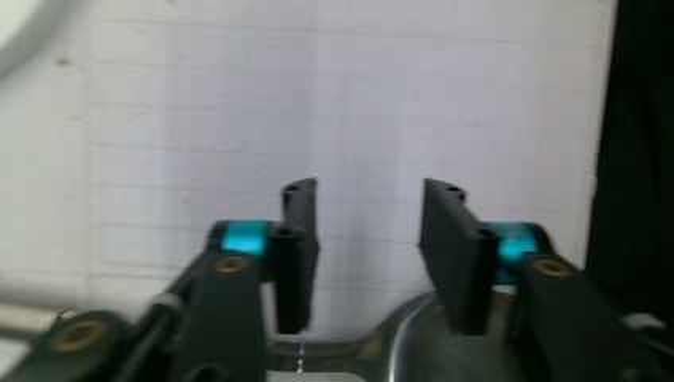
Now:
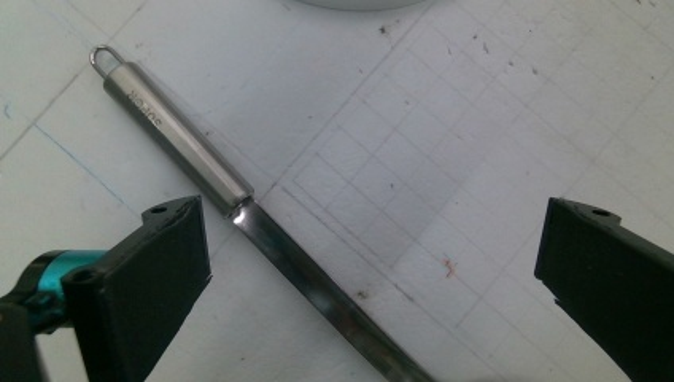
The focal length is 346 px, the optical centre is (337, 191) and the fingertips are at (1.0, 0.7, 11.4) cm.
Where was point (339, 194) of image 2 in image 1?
[148, 243]
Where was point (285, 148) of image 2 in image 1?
[70, 240]
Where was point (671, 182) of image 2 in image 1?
out of view
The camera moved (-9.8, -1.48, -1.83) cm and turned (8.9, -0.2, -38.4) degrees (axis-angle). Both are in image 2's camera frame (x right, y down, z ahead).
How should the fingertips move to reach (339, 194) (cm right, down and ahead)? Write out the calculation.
Match in image 1: (148, 243)
Lens distortion: small
Without the rotation = (148, 243) rotated by (-8.9, 0.2, 38.4) degrees = (140, 164)
Shift in x = 140 - 339 = -199 px
Pixels from centre = 140 - 337 = -197 px
Depth = (focal length × move right - pixels from centre × move ahead) / shift = (346 × (-9.8) - (-197) × (-1.83)) / (-199) = (-3390.8 - 360.51) / (-199) = -3751.31 / (-199) = 18.9 cm
Right of the camera = (x - centre x) × depth / focal length = (339 - 337) × 18.9 / 346 = 0.1 cm
Down from the camera = (y - centre y) × depth / focal length = (194 - 191) × 18.9 / 346 = 0.2 cm
From the fingertips = (right, down, depth) - fingertips = (0.1, 0.2, 18.9) - (1.0, 0.7, 11.4) = (-0.9, -0.5, 7.5) cm
Between the fingers? no
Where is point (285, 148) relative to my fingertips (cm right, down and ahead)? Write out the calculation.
Match in image 1: (70, 240)
Lens distortion: small
Without the rotation = (70, 240) rotated by (-8.9, 0.2, 38.4) degrees = (83, 114)
Shift in x = 83 - 285 = -202 px
Pixels from centre = 83 - 337 = -254 px
Depth = (focal length × move right - pixels from centre × move ahead) / shift = (346 × (-9.8) - (-254) × (-1.83)) / (-202) = (-3390.8 - 464.82) / (-202) = -3855.62 / (-202) = 19.1 cm
Right of the camera = (x - centre x) × depth / focal length = (285 - 337) × 19.1 / 346 = -2.9 cm
Down from the camera = (y - centre y) × depth / focal length = (148 - 191) × 19.1 / 346 = -2.4 cm
From the fingertips = (right, down, depth) - fingertips = (-2.9, -2.4, 19.1) - (1.0, 0.7, 11.4) = (-3.9, -3.1, 7.7) cm
Between the fingers? no
